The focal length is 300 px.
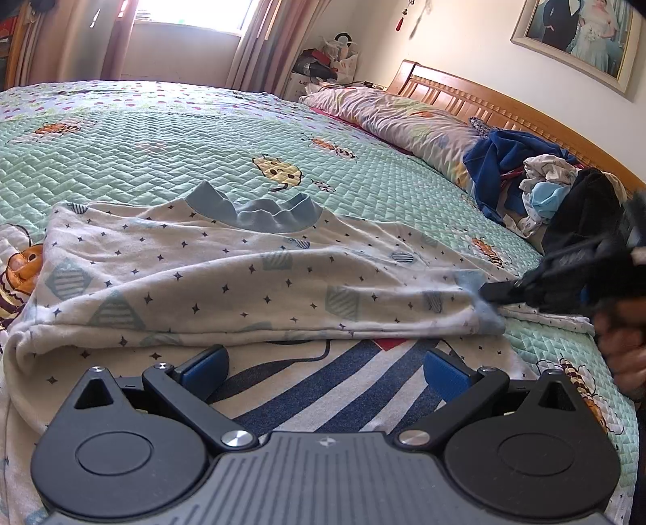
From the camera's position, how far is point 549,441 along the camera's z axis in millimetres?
47

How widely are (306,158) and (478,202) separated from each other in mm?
510

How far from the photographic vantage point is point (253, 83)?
1.882 m

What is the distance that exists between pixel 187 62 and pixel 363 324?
2.294 metres

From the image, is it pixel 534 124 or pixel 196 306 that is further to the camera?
pixel 534 124

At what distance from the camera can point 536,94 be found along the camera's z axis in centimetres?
105.8

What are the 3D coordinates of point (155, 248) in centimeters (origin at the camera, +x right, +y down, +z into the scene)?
(-11.3, -2.1, 17.6)

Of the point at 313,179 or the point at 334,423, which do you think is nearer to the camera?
the point at 334,423

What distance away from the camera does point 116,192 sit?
0.218m

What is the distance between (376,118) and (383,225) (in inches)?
39.86

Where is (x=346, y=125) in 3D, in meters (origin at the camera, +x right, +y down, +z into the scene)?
(0.087, -0.672, 1.199)

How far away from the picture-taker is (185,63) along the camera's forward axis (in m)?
1.540

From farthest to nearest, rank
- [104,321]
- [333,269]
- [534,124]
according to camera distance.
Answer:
[534,124] → [333,269] → [104,321]

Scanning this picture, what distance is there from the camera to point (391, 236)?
12.67 inches

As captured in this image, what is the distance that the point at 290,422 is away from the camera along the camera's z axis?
0.397 ft

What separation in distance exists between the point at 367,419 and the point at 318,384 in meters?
0.030

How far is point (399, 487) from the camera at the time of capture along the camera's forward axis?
0.045 meters

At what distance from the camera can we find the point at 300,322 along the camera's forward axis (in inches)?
6.83

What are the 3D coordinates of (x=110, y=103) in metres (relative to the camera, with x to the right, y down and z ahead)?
(-0.526, -0.427, 0.497)

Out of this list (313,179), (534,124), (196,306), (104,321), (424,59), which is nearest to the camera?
(104,321)

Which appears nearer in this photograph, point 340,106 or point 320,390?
point 320,390

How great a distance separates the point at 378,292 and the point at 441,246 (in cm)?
17.7

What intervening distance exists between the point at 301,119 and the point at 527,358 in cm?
98.8
